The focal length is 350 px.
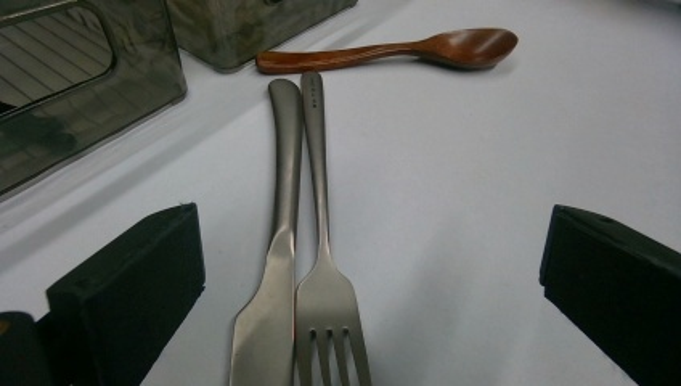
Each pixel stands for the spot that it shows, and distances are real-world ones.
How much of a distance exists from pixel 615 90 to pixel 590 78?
0.064ft

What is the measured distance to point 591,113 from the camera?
23.3cm

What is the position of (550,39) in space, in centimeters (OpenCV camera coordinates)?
(17.8, -13.0, 29.4)

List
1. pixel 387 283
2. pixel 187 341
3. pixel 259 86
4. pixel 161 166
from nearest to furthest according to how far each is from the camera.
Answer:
pixel 187 341, pixel 387 283, pixel 161 166, pixel 259 86

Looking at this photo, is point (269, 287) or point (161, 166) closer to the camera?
point (269, 287)

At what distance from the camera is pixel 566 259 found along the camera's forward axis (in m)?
0.079

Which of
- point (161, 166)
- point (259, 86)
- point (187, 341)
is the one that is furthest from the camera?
point (259, 86)

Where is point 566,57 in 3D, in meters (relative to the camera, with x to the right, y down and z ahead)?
(0.182, -0.109, 0.279)

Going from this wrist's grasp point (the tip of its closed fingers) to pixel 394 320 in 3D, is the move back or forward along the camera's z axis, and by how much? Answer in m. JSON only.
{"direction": "forward", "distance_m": 0.019}

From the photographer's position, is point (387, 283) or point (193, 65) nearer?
point (387, 283)

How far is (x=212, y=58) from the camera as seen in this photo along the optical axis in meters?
0.207

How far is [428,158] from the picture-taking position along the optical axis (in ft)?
0.619

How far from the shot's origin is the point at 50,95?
14.0cm

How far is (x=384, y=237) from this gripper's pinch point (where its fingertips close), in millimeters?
44

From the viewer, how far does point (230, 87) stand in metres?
0.206

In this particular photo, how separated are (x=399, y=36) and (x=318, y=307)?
8.66 inches

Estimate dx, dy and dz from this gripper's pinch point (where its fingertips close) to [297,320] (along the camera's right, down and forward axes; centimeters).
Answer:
(-2.5, 3.9, 1.2)

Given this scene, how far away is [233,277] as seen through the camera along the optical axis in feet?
0.445

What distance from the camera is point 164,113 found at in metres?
0.187

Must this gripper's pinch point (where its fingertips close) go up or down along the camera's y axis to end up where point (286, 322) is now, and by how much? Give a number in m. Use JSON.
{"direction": "down", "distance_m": 0.039}

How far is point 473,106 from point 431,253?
11.6 cm

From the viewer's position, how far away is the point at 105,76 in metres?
0.152

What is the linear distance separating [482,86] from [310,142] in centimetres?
13.5

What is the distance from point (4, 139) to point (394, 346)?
168mm

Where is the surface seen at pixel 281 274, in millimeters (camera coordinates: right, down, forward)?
(-23, 32, 137)

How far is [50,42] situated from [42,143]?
9.1 cm

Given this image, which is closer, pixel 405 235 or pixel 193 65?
pixel 405 235
